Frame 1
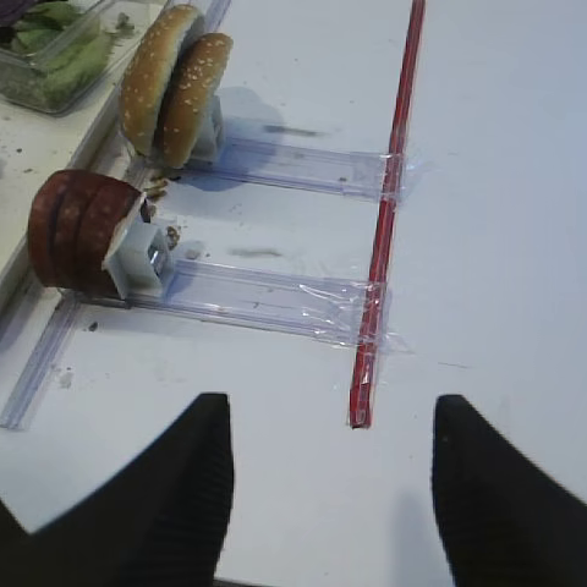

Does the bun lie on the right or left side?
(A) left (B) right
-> A
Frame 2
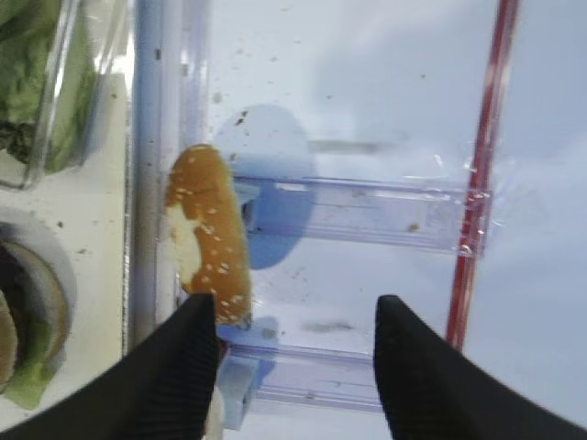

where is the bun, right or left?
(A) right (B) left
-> B
